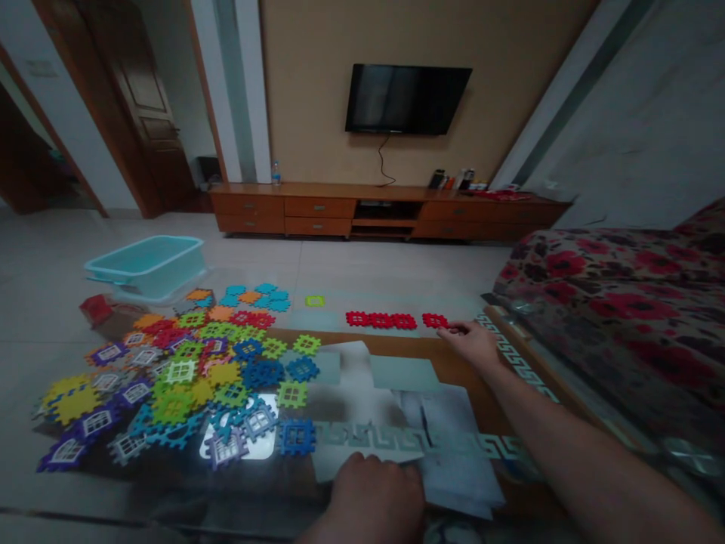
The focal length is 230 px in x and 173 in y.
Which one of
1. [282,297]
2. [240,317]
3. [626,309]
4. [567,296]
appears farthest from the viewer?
[567,296]

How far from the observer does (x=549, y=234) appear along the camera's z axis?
3.677 ft

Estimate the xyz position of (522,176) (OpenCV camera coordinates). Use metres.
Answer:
(1.184, -0.968, 2.084)

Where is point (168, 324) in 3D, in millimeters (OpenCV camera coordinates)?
(-433, 158, 448)

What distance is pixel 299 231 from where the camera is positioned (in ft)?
5.82

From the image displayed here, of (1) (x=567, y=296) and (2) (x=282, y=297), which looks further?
(1) (x=567, y=296)

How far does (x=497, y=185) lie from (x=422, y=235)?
2.599 ft

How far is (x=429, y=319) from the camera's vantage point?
598mm

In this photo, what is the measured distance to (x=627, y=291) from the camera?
94.3 cm

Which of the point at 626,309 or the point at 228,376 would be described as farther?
the point at 626,309

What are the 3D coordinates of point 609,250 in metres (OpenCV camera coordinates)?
(0.864, -0.101, 1.045)

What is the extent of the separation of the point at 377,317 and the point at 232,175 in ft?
6.33

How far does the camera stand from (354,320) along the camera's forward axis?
0.57 meters

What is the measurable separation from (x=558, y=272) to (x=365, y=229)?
4.006ft

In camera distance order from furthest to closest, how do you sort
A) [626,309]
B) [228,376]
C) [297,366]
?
[626,309]
[297,366]
[228,376]

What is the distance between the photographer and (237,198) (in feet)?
4.86

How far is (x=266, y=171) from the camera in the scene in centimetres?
171.5

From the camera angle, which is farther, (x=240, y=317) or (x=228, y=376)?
(x=240, y=317)

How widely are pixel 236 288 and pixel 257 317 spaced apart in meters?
0.17

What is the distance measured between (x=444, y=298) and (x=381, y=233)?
0.82 m

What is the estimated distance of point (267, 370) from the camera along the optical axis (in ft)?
1.32

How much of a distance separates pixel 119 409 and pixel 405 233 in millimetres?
2039

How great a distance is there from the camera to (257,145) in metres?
1.54
